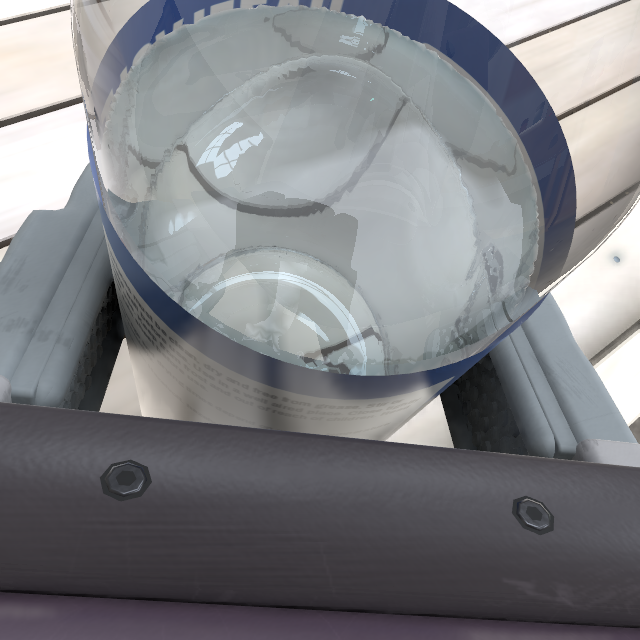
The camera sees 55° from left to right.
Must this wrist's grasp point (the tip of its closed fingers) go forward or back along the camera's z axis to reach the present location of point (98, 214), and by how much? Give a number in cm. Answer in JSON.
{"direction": "back", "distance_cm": 3.7}

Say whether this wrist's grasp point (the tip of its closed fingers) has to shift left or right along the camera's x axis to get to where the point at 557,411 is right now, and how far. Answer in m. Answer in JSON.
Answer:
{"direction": "right", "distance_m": 0.044}

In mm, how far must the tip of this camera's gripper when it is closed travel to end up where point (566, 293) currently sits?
200

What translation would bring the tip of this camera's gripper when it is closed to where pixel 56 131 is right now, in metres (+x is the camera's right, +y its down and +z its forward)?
(-0.114, -0.065, 0.126)

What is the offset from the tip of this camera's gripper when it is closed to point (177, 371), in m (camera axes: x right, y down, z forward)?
(-0.015, 0.029, -0.059)

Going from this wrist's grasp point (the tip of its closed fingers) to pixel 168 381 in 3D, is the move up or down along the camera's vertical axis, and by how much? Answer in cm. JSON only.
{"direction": "down", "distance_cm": 3.1}

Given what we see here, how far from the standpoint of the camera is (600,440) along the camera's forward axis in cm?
9.1

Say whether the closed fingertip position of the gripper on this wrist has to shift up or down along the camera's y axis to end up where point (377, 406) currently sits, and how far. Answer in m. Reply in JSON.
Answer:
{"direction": "down", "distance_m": 0.034}

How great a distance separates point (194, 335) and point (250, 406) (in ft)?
0.057

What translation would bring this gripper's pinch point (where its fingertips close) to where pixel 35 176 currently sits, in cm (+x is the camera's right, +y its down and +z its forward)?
(-11.7, -4.1, 11.3)

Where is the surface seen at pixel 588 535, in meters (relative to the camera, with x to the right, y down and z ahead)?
(0.029, 0.023, 0.066)

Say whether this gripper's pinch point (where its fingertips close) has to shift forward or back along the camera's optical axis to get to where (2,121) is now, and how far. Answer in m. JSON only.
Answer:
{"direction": "forward", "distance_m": 0.124}

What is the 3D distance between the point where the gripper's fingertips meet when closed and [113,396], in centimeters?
11.7

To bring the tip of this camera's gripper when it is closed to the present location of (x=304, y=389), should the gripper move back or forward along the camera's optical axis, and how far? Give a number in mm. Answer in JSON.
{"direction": "back", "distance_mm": 73}

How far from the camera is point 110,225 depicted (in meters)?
0.076

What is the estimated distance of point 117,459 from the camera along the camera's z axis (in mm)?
62

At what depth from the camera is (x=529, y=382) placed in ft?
0.334

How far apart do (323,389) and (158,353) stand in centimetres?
3.0

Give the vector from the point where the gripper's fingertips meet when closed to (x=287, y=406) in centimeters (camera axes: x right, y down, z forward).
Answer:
(0.2, 3.3, -6.6)
